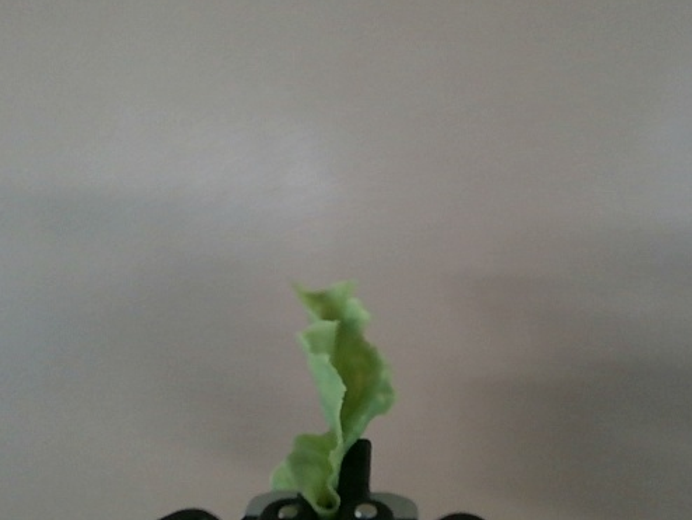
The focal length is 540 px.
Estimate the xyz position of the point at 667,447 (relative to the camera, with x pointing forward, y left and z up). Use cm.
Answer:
(30.5, -19.0, -11.1)

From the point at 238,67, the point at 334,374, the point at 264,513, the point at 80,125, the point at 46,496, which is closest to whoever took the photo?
the point at 264,513

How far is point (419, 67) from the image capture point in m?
0.321

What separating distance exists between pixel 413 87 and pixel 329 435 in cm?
22.8

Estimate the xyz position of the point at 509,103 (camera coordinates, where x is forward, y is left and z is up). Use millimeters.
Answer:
(311, -94, 90)

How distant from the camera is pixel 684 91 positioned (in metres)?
0.289

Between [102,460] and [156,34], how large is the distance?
29.5 centimetres

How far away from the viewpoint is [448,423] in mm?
333

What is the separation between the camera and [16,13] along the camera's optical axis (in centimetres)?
37.7

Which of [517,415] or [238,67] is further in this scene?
[238,67]

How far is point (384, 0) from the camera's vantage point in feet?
1.057

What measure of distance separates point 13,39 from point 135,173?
0.124m

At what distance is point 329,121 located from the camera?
335mm

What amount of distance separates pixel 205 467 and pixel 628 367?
0.282 meters

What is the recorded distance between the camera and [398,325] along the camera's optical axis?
33.5 centimetres

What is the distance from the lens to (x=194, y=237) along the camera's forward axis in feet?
1.185

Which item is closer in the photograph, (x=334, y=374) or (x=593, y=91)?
(x=334, y=374)

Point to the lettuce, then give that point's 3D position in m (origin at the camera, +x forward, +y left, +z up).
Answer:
[341,381], at (0.152, 0.001, -0.034)
